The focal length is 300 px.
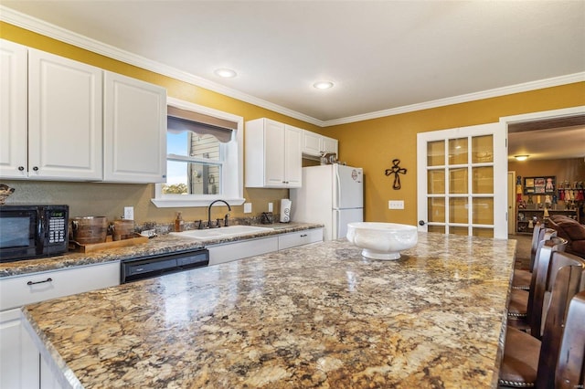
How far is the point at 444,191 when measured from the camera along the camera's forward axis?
144 inches

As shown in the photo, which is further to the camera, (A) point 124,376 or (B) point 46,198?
(B) point 46,198

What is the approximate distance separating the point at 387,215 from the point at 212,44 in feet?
9.91

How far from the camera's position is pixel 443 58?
2.55 metres

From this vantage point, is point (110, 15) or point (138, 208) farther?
point (138, 208)

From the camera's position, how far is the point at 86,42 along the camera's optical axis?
88.1 inches

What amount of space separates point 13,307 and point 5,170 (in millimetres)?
777

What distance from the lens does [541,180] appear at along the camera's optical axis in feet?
31.8

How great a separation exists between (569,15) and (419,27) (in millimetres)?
933

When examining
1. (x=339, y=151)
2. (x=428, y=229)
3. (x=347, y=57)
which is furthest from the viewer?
(x=339, y=151)

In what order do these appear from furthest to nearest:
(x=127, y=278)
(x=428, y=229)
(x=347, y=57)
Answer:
(x=428, y=229) → (x=347, y=57) → (x=127, y=278)

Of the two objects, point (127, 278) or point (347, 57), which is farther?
point (347, 57)

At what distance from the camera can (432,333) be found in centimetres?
67

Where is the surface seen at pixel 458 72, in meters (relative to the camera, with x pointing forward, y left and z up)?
(2.83, -1.58, 1.16)

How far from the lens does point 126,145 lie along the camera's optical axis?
222cm

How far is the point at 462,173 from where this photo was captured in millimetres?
3566

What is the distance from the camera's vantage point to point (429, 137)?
372cm

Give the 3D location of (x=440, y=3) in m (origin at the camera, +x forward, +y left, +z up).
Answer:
(1.84, -0.92, 1.19)

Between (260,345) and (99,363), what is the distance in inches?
11.4

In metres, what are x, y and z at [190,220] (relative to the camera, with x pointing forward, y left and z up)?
(2.96, 1.02, -0.26)

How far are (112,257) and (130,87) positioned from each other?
127cm

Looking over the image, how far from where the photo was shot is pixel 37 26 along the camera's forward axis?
2.02m

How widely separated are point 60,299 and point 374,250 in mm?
1218
